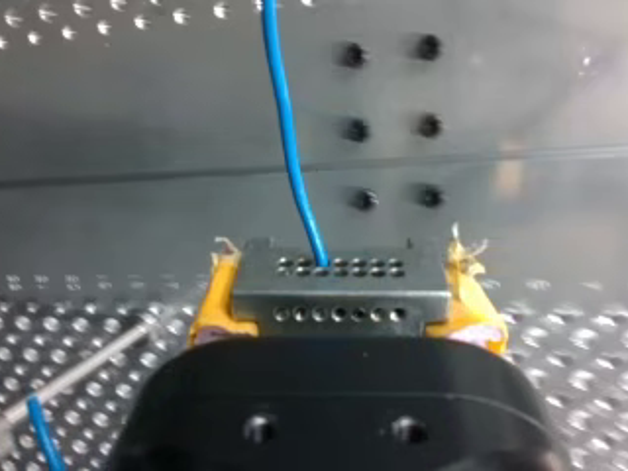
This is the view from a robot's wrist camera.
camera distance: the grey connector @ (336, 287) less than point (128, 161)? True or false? True
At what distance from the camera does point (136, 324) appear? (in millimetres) 322
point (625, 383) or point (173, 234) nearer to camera point (625, 383)
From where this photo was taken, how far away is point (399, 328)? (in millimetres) 115
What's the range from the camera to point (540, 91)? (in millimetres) 230
